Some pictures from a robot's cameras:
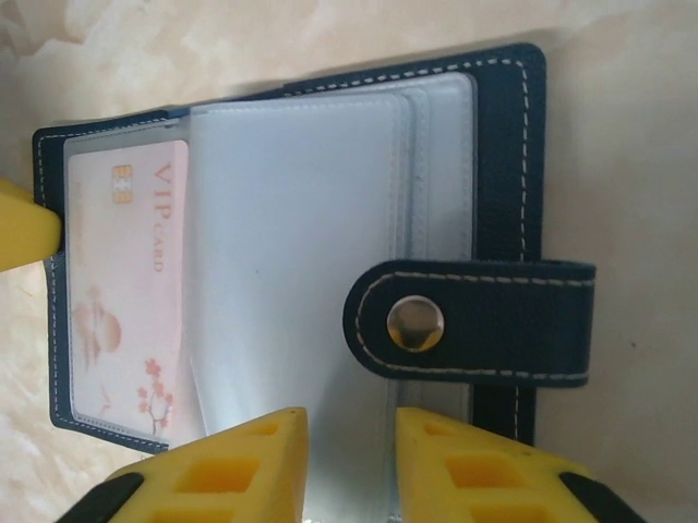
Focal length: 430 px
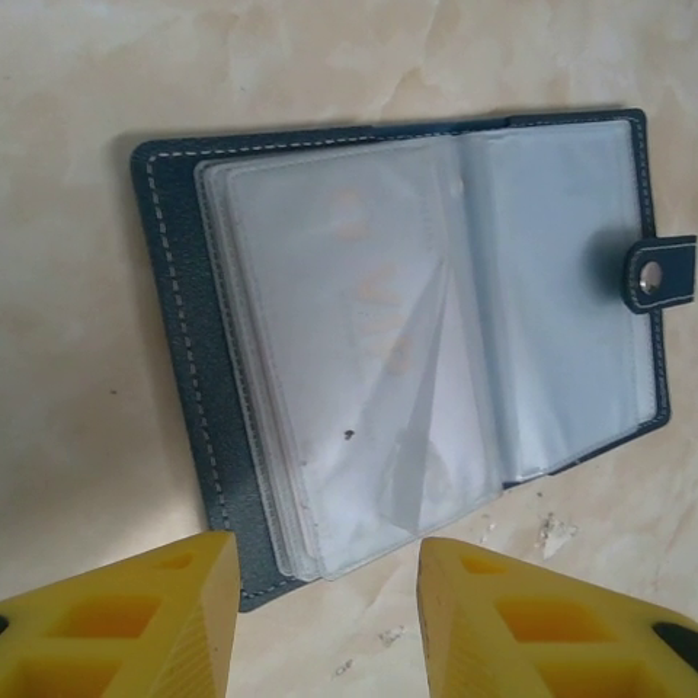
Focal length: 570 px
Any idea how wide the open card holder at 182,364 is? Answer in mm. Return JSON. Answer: {"answer_mm": 102}
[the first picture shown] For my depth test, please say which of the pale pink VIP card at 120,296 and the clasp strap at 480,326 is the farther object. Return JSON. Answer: {"answer": "pale pink VIP card"}
